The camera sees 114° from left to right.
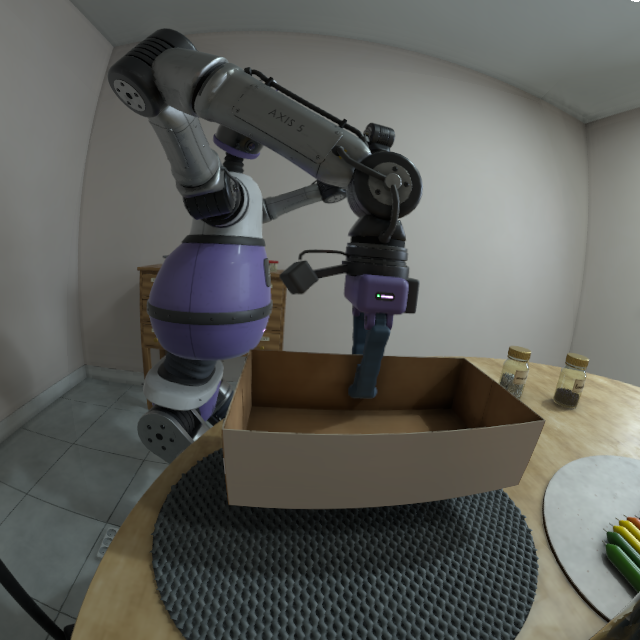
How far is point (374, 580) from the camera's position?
186 millimetres

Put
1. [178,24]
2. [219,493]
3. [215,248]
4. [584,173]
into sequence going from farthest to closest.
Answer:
[584,173] > [178,24] > [215,248] > [219,493]

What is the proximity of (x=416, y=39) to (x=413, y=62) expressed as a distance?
18.9cm

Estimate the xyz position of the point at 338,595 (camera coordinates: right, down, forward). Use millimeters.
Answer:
(13, 199, 173)

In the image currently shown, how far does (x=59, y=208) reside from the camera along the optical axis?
148.7 centimetres

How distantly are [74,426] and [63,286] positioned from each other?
92.5 cm

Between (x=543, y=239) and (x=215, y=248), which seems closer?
(x=215, y=248)

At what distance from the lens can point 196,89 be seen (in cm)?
25.1

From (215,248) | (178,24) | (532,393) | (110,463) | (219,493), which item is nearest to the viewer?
(219,493)

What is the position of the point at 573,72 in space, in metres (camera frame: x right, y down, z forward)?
(1.767, -1.725, 1.263)

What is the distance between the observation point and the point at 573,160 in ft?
6.28

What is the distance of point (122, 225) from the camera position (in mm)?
1782

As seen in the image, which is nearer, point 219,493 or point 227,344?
point 219,493

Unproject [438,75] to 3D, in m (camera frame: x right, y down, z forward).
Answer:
(0.839, -1.732, 1.718)

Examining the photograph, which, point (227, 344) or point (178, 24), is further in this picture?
point (178, 24)

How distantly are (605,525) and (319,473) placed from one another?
12.84 inches

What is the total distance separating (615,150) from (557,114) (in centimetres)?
58.8

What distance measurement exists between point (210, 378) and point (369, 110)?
1854 millimetres

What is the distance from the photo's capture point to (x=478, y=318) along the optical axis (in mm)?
2126

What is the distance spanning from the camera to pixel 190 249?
73.9cm

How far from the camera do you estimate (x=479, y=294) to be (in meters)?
2.09

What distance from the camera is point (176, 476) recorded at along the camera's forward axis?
0.29m

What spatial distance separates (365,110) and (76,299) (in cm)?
234.2
